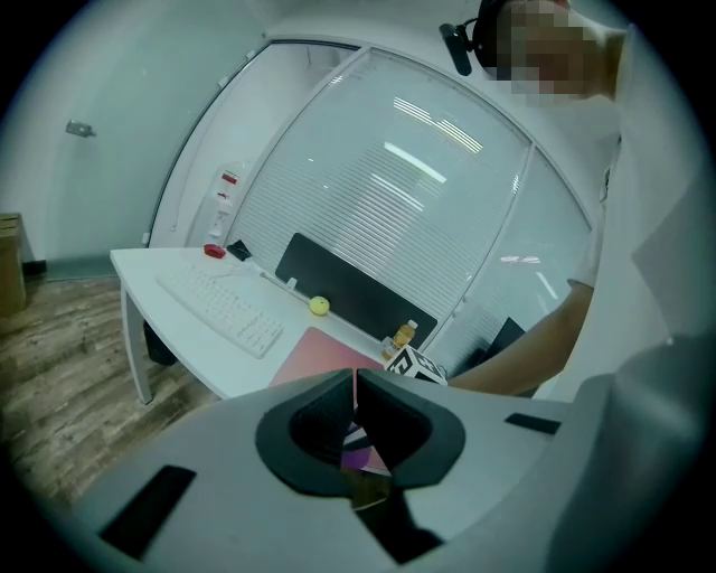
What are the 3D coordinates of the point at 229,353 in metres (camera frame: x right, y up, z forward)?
(-0.266, -0.140, 0.299)

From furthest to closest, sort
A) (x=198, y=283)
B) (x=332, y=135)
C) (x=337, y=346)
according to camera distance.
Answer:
(x=332, y=135) > (x=337, y=346) > (x=198, y=283)

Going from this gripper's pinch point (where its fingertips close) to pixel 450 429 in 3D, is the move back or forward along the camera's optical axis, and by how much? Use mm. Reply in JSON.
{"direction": "back", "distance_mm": 66}

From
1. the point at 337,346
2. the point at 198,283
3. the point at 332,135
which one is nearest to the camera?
the point at 198,283

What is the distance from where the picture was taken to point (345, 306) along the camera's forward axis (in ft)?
2.545

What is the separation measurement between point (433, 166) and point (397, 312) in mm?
741

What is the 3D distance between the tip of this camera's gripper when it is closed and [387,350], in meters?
0.640

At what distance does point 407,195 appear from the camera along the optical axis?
71.3 cm

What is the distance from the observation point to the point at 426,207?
0.717 metres

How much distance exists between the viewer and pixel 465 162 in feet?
2.177

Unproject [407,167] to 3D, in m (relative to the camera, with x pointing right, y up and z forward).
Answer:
(0.253, 0.575, 0.691)

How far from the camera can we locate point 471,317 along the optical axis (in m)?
0.781

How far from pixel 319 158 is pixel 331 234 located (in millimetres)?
397

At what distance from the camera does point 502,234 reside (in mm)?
702

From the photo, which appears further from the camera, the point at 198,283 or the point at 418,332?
the point at 418,332

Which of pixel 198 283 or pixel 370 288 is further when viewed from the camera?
pixel 370 288

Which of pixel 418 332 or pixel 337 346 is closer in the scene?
pixel 337 346

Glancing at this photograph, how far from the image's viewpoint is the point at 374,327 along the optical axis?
0.784m

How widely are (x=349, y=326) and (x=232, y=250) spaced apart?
2.252 feet

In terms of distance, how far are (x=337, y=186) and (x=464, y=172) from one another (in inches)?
25.67

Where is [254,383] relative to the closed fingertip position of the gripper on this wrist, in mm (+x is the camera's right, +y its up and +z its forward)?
(-205, -135, 167)

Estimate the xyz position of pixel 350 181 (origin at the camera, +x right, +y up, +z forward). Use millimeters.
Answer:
(-19, 494, 716)

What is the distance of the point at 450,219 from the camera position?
71.9cm

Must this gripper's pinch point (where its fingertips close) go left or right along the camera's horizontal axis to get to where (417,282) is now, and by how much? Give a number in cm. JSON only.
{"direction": "right", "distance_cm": 29.0}

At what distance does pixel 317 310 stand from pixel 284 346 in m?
0.269

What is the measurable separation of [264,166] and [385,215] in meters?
0.687

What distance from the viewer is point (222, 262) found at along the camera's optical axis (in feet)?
1.958
